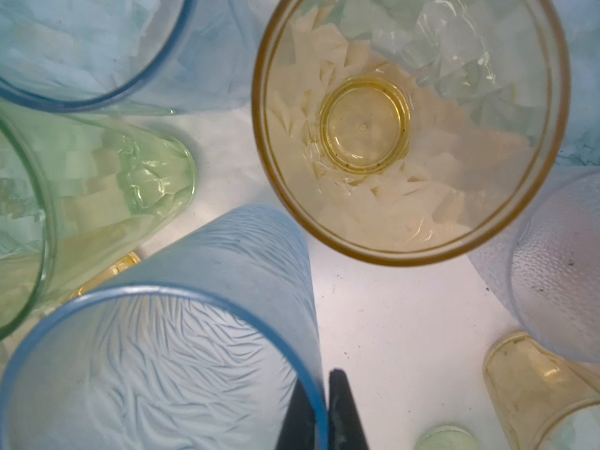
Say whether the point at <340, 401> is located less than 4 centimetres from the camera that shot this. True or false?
false
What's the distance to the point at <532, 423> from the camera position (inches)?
approximately 7.1 inches
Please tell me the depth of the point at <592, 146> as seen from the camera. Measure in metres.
approximately 0.211 metres
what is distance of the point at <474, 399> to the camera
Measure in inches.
approximately 10.0 inches
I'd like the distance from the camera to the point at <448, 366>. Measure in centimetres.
approximately 24.9 centimetres
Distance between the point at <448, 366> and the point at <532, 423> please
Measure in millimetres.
approximately 71 millimetres
